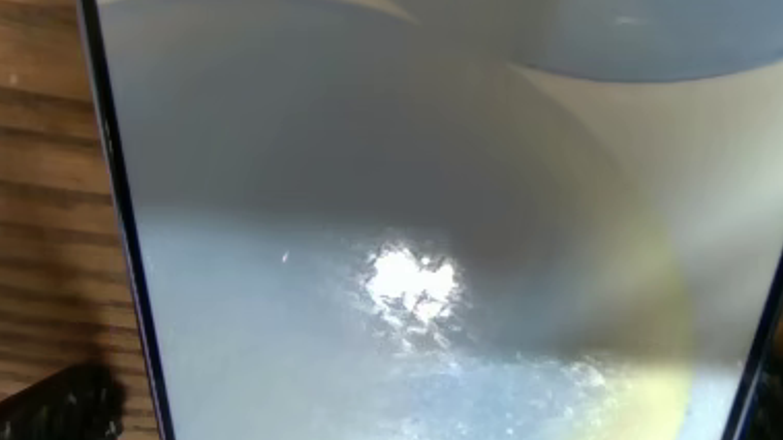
Prompt: How far left or right should I steer the arm to line up with the phone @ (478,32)?
Response: right 0.5 centimetres

Prompt: What's the camera's distance to the phone?
Response: 6.9 centimetres

Prompt: In the end effector frame, what up/down move lines me up with the phone?
Response: up 5.4 centimetres

